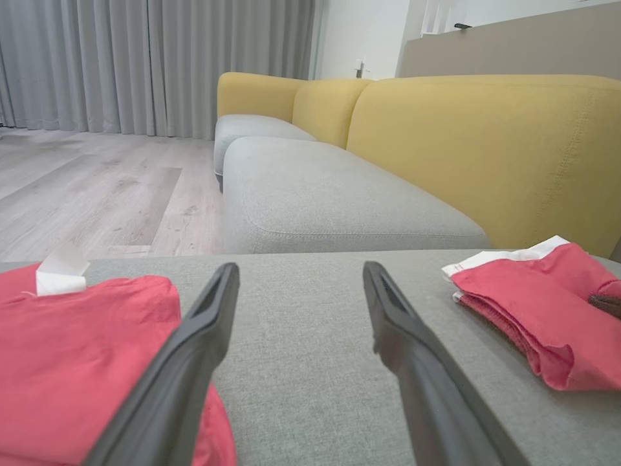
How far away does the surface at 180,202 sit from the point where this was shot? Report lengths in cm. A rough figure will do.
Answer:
Its depth is about 156 cm.
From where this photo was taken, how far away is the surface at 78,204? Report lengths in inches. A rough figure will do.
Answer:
55 in from the camera.
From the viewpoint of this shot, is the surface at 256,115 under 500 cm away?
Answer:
Yep
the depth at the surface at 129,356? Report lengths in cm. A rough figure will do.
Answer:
Close to 17 cm.
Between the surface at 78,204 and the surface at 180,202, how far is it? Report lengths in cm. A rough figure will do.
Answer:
Straight line: 44 cm.
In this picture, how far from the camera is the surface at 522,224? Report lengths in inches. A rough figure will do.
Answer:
The surface at 522,224 sits about 28 in away.
